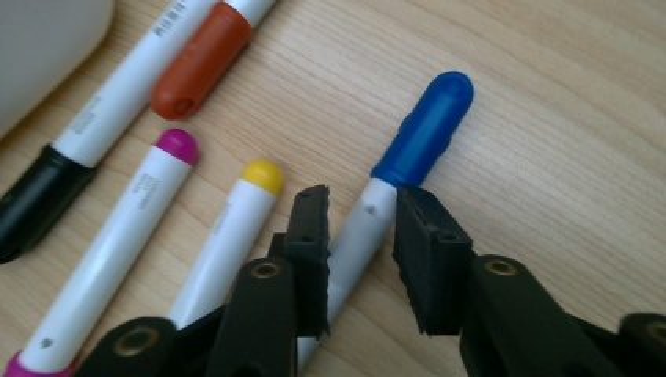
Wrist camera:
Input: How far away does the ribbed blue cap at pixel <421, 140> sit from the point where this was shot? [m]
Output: Approximately 0.113 m.
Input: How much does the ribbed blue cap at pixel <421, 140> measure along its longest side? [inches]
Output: Roughly 1.5 in at its longest.
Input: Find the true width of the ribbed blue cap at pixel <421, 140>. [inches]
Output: I'd say 0.6 in.
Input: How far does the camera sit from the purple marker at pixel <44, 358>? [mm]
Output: Somewhere near 108 mm.
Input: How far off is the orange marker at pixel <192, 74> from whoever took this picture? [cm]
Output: Estimated at 12.4 cm.
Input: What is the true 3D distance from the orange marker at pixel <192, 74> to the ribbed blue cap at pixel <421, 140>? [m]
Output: The distance is about 0.085 m.
